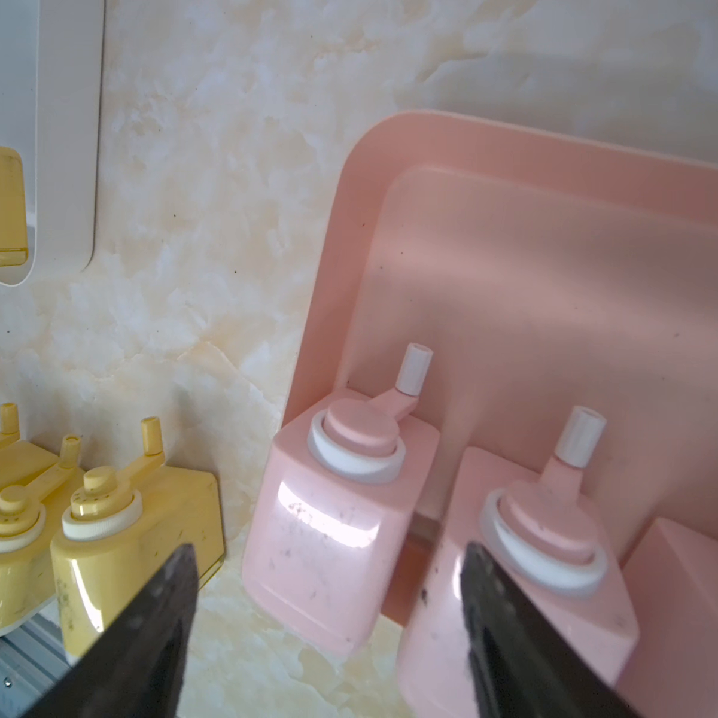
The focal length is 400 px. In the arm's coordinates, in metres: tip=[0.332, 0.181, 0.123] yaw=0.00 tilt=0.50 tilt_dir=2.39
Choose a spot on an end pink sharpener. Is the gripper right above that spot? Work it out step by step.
End pink sharpener: at (351, 455)
Going straight down, the gripper lands at: (370, 505)
Error right in the image ≈ -0.008 m
Error up in the image ≈ 0.013 m
Image right, in the arm's axes = (cos(yaw), sin(yaw)) = (cos(0.00), sin(0.00)) = (1.000, 0.000)
Image up, in the arm's axes = (-sin(yaw), cos(yaw)) = (0.000, 1.000)
Move = error right × image right + error up × image up = -0.008 × (1.000, 0.000) + 0.013 × (0.000, 1.000) = (-0.008, 0.013) m
New position = tip + move = (0.332, 0.181) + (-0.008, 0.013) = (0.324, 0.194) m
Length of the move = √((-0.008)² + 0.013²) = 0.015 m
Lined up (within 0.02 m)? 0.015 < 0.02, so yes
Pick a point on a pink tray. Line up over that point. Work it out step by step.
Pink tray: at (690, 297)
Going straight down, the gripper lands at: (370, 505)
Error right in the image ≈ 0.100 m
Error up in the image ≈ 0.060 m
Image right, in the arm's axes = (cos(yaw), sin(yaw)) = (cos(0.00), sin(0.00)) = (1.000, 0.000)
Image up, in the arm's axes = (-sin(yaw), cos(yaw)) = (0.000, 1.000)
Move = error right × image right + error up × image up = 0.100 × (1.000, 0.000) + 0.060 × (0.000, 1.000) = (0.100, 0.060) m
New position = tip + move = (0.332, 0.181) + (0.100, 0.060) = (0.432, 0.241) m
Length of the move = √(0.100² + 0.060²) = 0.117 m
Already lined up (within 0.02 m)? 0.117 ≥ 0.02, so no
